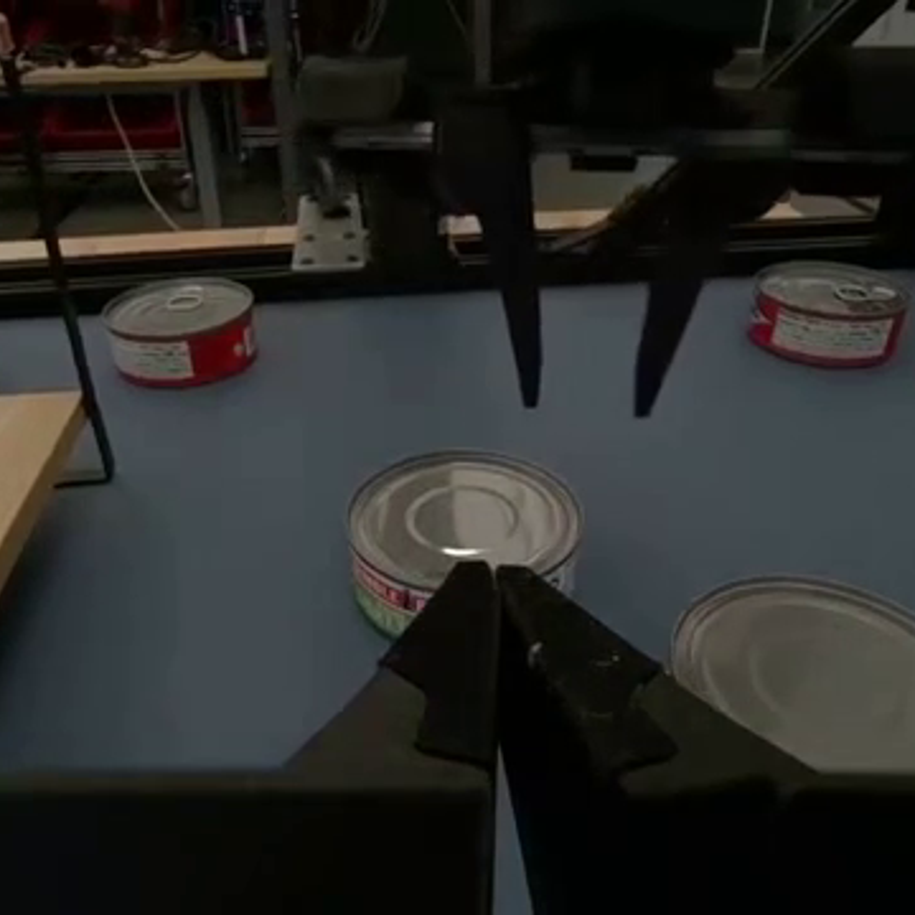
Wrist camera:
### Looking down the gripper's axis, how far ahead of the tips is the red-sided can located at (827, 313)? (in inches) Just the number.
14

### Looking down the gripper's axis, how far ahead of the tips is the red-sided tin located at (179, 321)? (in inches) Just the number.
14

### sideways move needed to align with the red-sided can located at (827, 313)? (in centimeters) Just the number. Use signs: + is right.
+21

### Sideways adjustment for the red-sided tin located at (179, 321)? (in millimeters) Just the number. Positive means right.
-150

